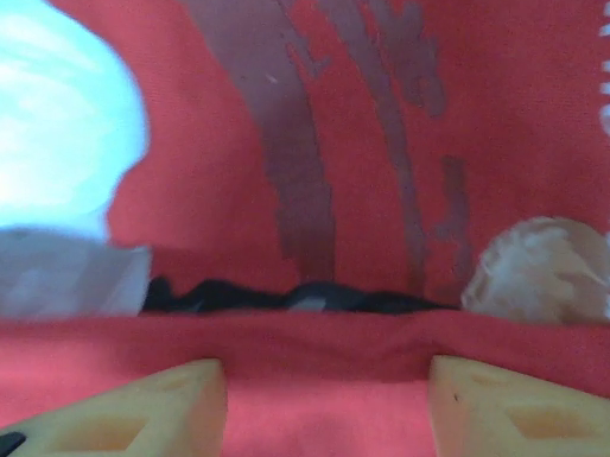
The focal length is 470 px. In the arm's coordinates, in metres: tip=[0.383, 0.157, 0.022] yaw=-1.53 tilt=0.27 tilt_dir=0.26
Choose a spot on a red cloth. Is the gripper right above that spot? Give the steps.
Red cloth: pixel (326, 407)
Spot straight below the gripper: (327, 379)
Gap right in the picture ~ 0.000 m
Gap up in the picture ~ -0.007 m
Picture right, in the arm's axes = (cos(yaw), sin(yaw)) = (cos(-1.53), sin(-1.53)) = (0.041, -0.999)
Picture up, in the arm's axes = (-sin(yaw), cos(yaw)) = (0.999, 0.041)
Move = gap right * picture right + gap up * picture up = 0.000 * (0.041, -0.999) + (-0.007) * (0.999, 0.041) = (-0.007, 0.000) m
New position = tip + move = (0.383, 0.157) + (-0.007, 0.000) = (0.376, 0.157) m
Length of the move = sqrt((-0.007)**2 + 0.000**2) = 0.007 m
Lined up (within 0.02 m)? 0.007 < 0.02, so yes
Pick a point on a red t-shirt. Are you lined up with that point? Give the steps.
Red t-shirt: pixel (374, 93)
Spot straight below the gripper: (327, 379)
Gap right in the picture ~ 0.009 m
Gap up in the picture ~ 0.056 m
Picture right, in the arm's axes = (cos(yaw), sin(yaw)) = (cos(-1.53), sin(-1.53)) = (0.041, -0.999)
Picture up, in the arm's axes = (-sin(yaw), cos(yaw)) = (0.999, 0.041)
Move = gap right * picture right + gap up * picture up = 0.009 * (0.041, -0.999) + 0.056 * (0.999, 0.041) = (0.056, -0.007) m
New position = tip + move = (0.383, 0.157) + (0.056, -0.007) = (0.439, 0.150) m
Length of the move = sqrt(0.056**2 + (-0.007)**2) = 0.056 m
Lined up (within 0.02 m)? 0.056 >= 0.02, so no
